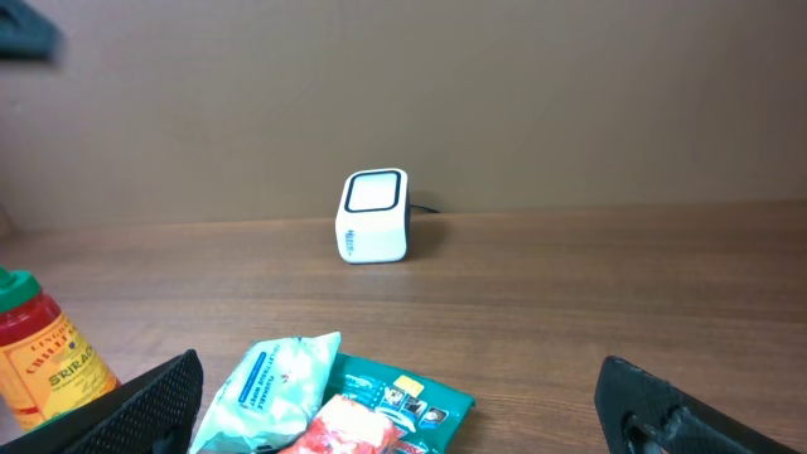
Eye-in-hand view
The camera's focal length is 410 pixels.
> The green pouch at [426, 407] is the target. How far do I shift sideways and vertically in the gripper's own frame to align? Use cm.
Right 1.8 cm, down 16.7 cm
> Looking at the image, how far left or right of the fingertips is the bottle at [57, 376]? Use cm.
Left 22.8 cm
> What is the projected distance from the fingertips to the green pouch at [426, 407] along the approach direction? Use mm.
Roughly 138 mm
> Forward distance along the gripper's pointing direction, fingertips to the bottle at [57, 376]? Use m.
Roughly 0.129 m
